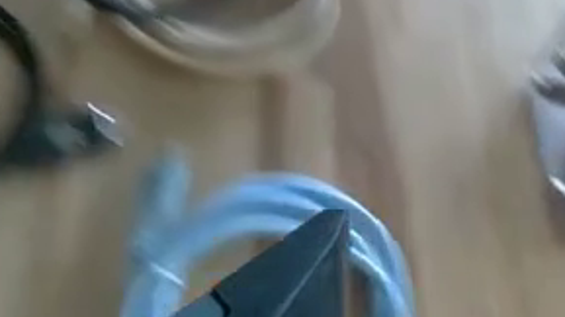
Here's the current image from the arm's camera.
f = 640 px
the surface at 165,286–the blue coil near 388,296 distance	10.4 centimetres
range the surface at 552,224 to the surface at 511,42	14.1 centimetres
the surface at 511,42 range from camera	44.2 centimetres
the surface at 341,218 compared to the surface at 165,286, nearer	the surface at 341,218
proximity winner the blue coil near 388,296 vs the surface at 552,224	the blue coil near 388,296
